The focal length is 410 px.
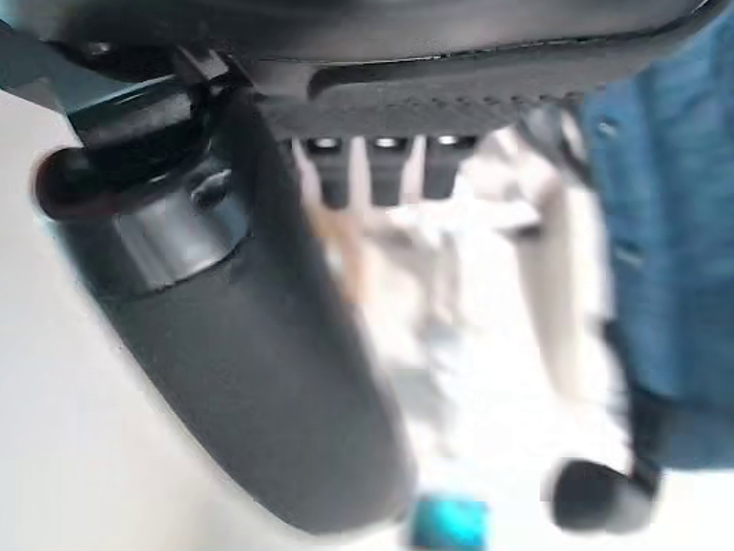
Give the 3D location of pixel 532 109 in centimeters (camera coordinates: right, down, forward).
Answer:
(2.9, -3.0, 7.6)

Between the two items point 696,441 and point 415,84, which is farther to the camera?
point 696,441

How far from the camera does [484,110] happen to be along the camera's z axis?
7.5 cm

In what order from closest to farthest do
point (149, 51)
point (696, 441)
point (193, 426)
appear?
point (149, 51) < point (193, 426) < point (696, 441)

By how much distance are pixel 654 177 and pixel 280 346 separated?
0.34m

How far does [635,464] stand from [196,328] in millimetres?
324

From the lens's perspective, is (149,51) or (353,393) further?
(353,393)

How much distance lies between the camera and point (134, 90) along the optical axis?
0.05 metres

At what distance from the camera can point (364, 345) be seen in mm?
87

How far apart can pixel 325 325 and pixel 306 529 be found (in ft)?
0.18

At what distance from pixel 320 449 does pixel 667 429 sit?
0.951 feet

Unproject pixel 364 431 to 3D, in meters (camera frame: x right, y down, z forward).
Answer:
(-0.001, 0.032, 0.086)

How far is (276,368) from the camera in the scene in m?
0.07

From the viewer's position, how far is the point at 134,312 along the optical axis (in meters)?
0.06

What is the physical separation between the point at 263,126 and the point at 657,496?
33.1 cm

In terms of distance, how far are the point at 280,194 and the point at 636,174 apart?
1.125 feet

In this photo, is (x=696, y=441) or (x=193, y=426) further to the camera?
(x=696, y=441)

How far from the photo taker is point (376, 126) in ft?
0.27

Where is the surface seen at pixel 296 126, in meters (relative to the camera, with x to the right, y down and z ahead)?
(-0.014, -0.029, 0.079)

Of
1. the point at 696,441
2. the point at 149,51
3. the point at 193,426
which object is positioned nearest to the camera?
the point at 149,51

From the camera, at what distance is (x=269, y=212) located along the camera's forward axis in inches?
2.45

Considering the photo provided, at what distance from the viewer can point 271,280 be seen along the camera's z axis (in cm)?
6.3

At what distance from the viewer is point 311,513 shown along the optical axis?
9.2cm
